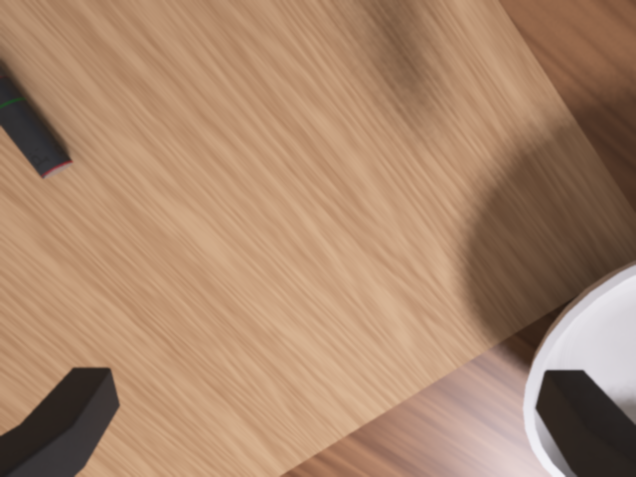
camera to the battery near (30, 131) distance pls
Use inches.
5.2 in from the camera.
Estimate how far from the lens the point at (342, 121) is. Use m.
0.134 m from the camera.
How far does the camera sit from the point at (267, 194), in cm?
It's 14.4 cm away.
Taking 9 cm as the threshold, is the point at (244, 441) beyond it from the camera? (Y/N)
Y.
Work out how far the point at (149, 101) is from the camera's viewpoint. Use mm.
It's about 135 mm away.
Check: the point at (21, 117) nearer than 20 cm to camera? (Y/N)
Y.
